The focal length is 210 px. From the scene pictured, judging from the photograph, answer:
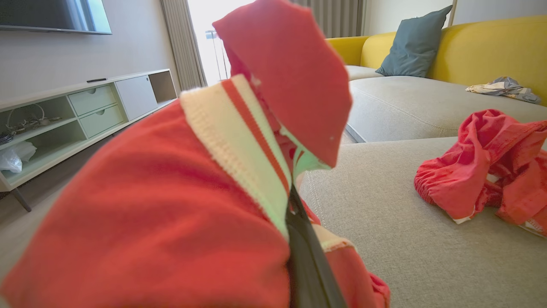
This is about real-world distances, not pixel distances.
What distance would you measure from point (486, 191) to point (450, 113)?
0.540 meters

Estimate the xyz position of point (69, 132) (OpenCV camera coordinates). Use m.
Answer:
(-1.275, -0.135, 1.288)

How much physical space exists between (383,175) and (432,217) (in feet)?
0.373

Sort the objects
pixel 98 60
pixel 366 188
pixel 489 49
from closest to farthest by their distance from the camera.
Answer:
pixel 366 188 → pixel 489 49 → pixel 98 60

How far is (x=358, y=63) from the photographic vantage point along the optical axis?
2454 millimetres

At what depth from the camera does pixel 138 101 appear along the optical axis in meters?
1.789

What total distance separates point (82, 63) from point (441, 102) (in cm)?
241.1

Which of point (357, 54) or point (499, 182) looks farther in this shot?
point (357, 54)

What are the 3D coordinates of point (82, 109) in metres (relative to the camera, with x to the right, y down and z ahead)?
(-1.197, -0.283, 1.295)

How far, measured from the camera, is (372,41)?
212.7cm

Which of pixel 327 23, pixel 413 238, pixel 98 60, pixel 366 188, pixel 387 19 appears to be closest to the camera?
pixel 413 238

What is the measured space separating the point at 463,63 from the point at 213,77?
10.166 ft

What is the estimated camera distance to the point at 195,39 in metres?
3.053

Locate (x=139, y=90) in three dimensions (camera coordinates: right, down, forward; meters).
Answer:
(-1.148, -0.547, 1.796)

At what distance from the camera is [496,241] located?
227 millimetres

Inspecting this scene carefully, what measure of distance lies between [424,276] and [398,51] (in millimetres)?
1628

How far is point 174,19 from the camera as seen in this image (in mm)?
2943

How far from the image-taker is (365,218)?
0.980ft

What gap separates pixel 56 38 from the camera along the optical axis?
1.445 metres

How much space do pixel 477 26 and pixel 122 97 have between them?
7.425 ft

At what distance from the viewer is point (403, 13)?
6.621 ft
